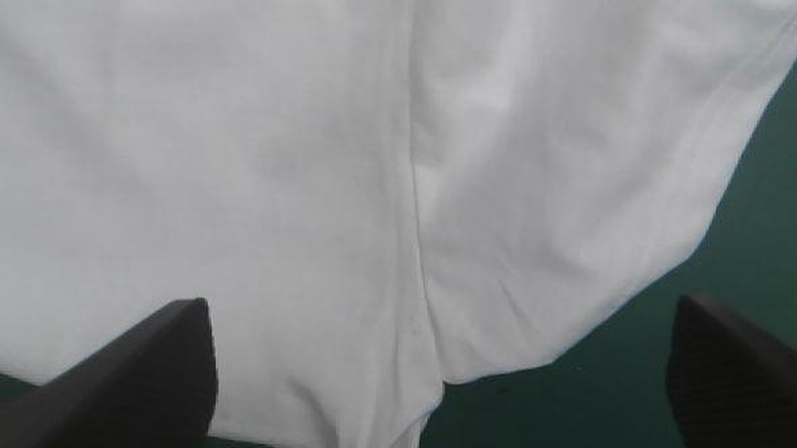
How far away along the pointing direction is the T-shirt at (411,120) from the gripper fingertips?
Looks like 9.5 cm.
